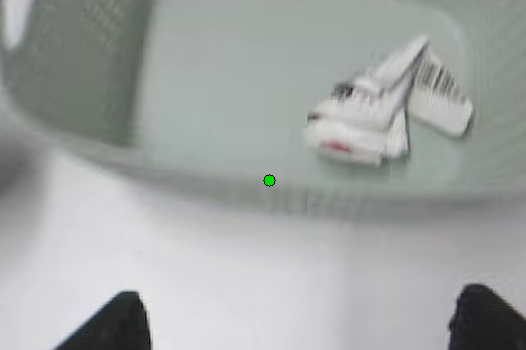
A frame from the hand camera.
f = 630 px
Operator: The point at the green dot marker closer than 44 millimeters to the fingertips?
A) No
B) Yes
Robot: A
